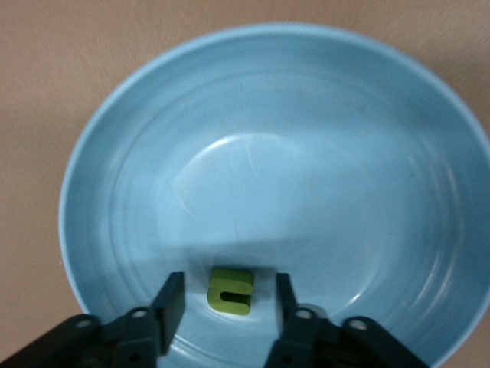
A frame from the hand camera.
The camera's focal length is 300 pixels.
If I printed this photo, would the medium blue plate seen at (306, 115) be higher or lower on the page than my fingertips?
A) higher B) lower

A

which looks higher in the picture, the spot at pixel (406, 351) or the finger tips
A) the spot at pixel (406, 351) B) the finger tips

B

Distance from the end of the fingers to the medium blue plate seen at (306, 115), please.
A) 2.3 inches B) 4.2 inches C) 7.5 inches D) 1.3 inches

B

